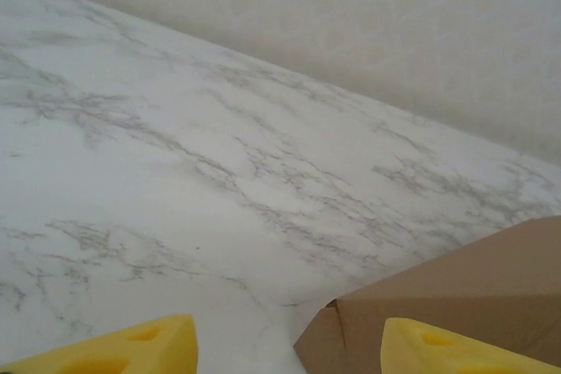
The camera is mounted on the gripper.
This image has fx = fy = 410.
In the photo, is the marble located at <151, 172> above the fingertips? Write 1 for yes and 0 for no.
1.
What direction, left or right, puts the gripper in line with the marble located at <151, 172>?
Left.
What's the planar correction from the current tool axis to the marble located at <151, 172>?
Left by 11.2 centimetres, down by 5.7 centimetres.
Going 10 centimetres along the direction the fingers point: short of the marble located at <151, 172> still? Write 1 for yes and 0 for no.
1
